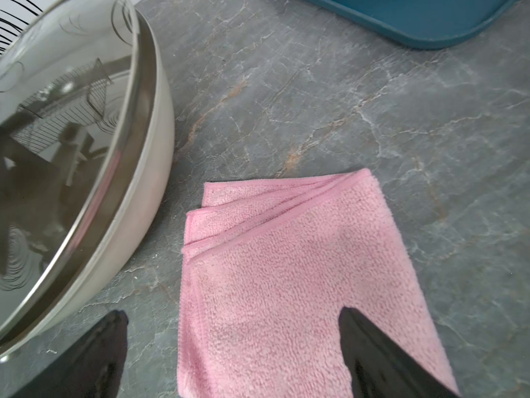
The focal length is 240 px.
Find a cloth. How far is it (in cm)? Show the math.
Pixel: (286, 269)
Edges: (180, 291), (417, 280)
Size in pixels = √((417 − 180)² + (291 − 280)²) = 237 px
Actual size ≈ 16.0 cm
Distance = focal length × actual size / size in pixels = 240 × 16.0 / 237 = 16.2 cm
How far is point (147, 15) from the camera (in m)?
0.369
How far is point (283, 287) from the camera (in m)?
0.159
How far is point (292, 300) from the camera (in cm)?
15.4
